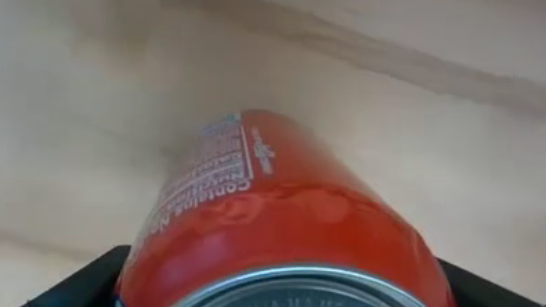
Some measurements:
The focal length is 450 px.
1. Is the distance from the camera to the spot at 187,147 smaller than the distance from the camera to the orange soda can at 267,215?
no
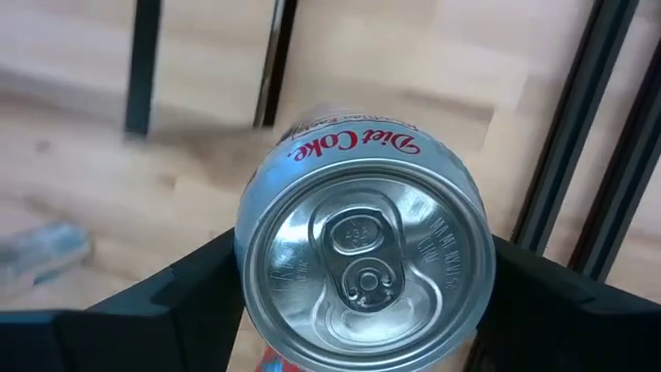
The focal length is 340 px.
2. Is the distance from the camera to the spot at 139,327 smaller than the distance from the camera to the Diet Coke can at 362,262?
yes
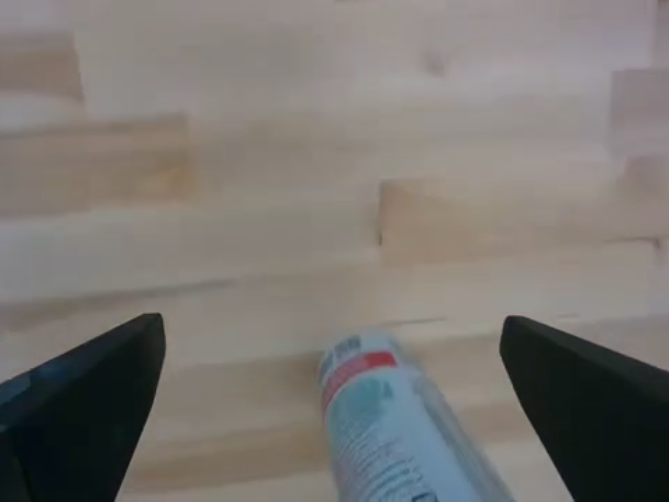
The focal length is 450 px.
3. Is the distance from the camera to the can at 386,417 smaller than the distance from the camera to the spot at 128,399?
no
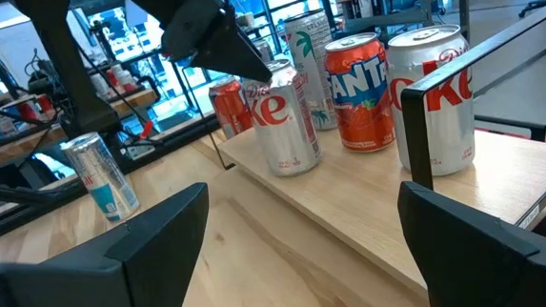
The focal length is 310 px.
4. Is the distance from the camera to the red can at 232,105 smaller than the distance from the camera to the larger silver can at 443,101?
no
